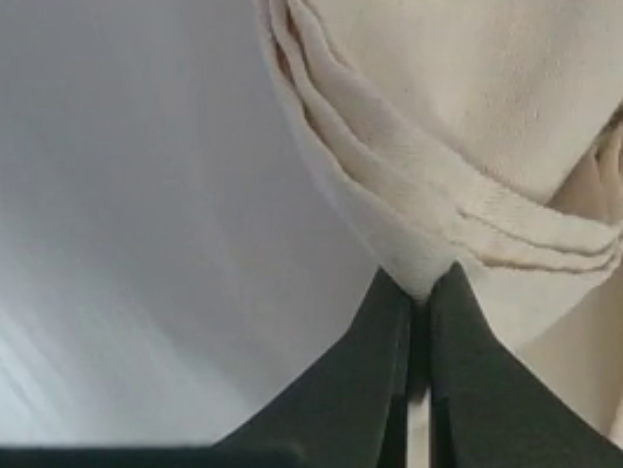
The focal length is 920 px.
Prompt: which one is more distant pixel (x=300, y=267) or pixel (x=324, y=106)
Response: pixel (x=300, y=267)

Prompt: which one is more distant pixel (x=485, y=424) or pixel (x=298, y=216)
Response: pixel (x=298, y=216)

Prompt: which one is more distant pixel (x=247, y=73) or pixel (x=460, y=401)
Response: pixel (x=247, y=73)

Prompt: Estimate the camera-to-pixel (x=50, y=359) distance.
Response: 10.9in

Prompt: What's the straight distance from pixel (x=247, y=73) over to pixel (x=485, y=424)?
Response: 7.9in

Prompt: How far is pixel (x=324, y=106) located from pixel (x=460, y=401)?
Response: 2.3in

